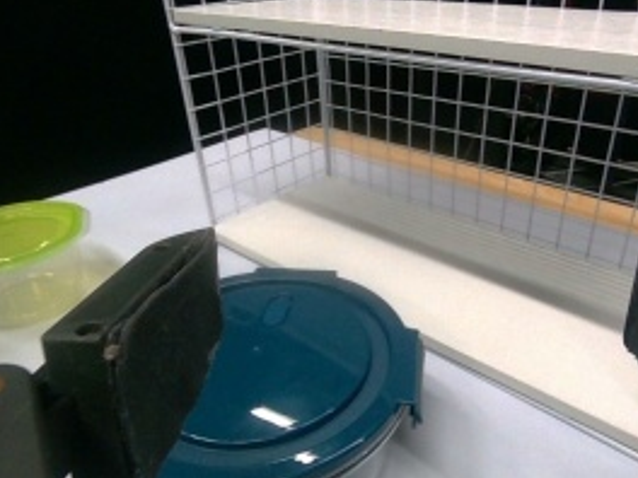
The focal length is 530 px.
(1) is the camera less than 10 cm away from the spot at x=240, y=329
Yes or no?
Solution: No.
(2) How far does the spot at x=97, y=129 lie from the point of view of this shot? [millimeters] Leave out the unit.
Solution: 1105
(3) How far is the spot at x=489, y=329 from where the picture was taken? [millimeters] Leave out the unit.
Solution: 336
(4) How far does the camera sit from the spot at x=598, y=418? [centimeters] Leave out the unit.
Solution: 26.6
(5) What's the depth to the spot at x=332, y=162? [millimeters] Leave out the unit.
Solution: 585
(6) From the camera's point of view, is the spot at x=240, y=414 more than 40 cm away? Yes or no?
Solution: No.
